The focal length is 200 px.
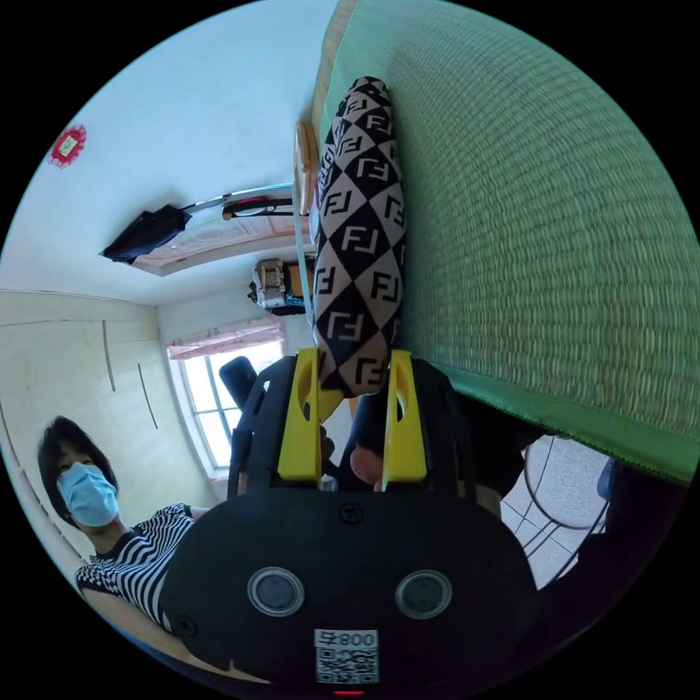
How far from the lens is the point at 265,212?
1.376m

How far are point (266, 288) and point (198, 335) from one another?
200.1 centimetres

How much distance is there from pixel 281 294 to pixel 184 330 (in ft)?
7.897

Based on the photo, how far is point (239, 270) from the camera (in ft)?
9.156

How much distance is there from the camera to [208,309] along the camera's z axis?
331.1 centimetres

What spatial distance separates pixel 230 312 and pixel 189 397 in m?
2.384

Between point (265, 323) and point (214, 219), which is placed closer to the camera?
point (214, 219)

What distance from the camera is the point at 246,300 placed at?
3.447 meters

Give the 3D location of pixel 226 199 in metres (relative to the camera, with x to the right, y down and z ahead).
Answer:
(-1.015, -1.240, 1.149)

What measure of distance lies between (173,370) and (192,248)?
9.986 ft

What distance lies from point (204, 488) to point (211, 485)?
212mm

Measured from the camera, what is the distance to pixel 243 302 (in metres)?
3.446

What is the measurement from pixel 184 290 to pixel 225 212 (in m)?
2.495

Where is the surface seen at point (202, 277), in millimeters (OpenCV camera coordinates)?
(-2420, -1246, 2597)

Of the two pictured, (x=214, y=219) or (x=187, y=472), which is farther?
(x=187, y=472)

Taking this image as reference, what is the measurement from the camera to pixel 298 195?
1.050 m

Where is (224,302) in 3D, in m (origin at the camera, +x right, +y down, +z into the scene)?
(-2.466, -1.000, 3.361)

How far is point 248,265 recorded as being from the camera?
8.843 ft

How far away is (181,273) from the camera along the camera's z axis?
2201 millimetres

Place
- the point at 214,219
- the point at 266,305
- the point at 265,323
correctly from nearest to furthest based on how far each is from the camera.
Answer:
the point at 214,219
the point at 266,305
the point at 265,323

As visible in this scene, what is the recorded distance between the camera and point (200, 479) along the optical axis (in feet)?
11.772

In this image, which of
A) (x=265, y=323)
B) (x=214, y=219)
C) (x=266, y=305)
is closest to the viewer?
(x=214, y=219)
